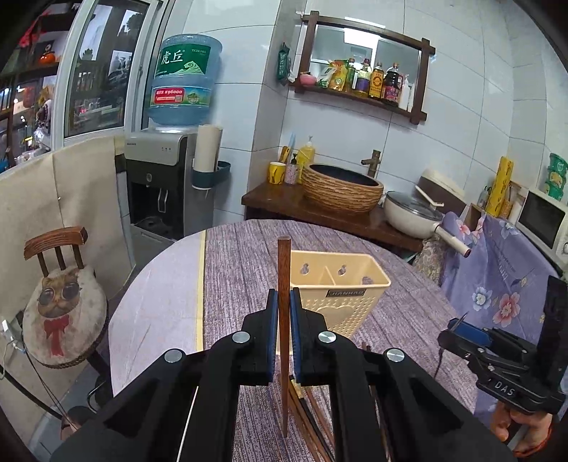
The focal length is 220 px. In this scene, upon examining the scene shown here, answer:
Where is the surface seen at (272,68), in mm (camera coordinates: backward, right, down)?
(-764, -49, -704)

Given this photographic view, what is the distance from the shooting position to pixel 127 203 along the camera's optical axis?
2.635 ft

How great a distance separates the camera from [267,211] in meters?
0.942

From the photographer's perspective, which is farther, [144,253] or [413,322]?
[144,253]

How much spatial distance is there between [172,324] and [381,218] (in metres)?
0.917

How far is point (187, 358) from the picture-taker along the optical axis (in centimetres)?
6.1

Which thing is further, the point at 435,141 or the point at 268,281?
the point at 435,141

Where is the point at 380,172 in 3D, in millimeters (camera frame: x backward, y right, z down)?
(-1129, 543, -331)

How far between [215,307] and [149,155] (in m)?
0.626

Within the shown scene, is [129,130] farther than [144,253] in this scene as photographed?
No

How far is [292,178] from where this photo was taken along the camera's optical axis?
1.134 m

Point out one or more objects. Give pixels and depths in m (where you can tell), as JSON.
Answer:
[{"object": "cream plastic utensil holder", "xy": [340, 295], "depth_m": 0.248}, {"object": "single brown wooden chopstick", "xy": [283, 321]}, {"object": "purple striped tablecloth", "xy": [240, 270], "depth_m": 0.468}]

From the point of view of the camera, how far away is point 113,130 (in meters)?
0.629

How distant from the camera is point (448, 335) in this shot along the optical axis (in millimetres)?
142

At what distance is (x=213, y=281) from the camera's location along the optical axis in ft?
1.384

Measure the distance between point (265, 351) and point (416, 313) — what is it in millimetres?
497

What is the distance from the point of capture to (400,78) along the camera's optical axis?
0.802 meters

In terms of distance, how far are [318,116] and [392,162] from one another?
0.485m
